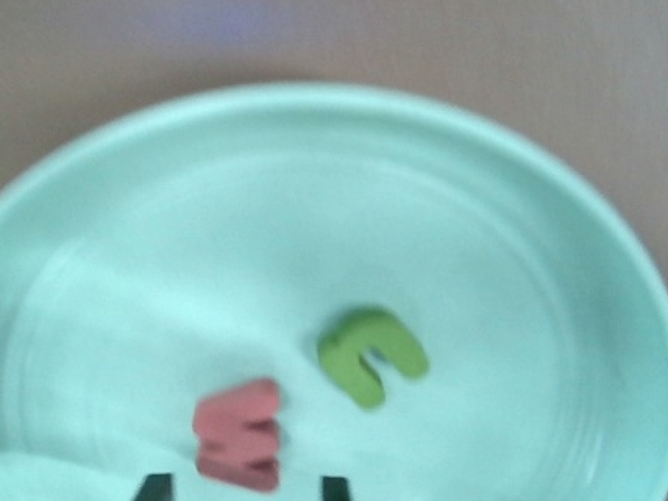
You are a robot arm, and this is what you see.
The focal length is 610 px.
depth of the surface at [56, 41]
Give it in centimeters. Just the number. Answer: 13.3
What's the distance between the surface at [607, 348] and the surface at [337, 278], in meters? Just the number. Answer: 0.073
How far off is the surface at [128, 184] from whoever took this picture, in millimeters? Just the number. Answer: 134
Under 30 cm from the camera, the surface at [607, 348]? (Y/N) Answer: Y.
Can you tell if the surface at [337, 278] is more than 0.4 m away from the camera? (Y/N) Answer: N.
